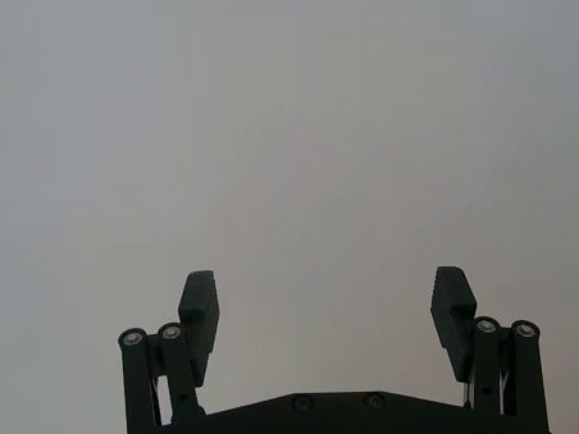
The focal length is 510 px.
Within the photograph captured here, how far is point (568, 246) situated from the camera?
387 millimetres

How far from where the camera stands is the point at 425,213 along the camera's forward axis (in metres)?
0.379

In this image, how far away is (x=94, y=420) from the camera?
0.400 metres

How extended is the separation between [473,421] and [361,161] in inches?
10.99

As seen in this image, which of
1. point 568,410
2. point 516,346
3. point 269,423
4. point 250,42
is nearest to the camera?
point 269,423

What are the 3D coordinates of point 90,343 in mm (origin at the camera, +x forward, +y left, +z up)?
(387, 152, -97)

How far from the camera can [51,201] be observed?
0.374m

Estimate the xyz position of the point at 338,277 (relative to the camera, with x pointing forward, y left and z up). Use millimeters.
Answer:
(384, -38, -46)

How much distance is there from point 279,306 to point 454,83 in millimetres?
208

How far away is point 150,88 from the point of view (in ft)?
1.183

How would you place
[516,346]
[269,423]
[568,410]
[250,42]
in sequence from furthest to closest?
[568,410] → [250,42] → [516,346] → [269,423]

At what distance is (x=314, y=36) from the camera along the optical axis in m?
0.355

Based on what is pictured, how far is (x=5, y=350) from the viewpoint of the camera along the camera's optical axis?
0.386 meters

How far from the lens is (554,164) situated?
14.78 inches

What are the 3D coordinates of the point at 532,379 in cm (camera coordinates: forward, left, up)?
(12.6, -6.3, -4.2)

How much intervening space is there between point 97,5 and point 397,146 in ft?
0.747

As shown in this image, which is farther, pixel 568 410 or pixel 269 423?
pixel 568 410

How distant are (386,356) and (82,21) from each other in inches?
12.96

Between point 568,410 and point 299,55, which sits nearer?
point 299,55

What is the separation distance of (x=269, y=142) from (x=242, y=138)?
19mm

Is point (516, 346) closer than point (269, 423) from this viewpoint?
No

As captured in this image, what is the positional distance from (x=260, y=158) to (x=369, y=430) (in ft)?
0.925

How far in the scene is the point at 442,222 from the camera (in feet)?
1.248
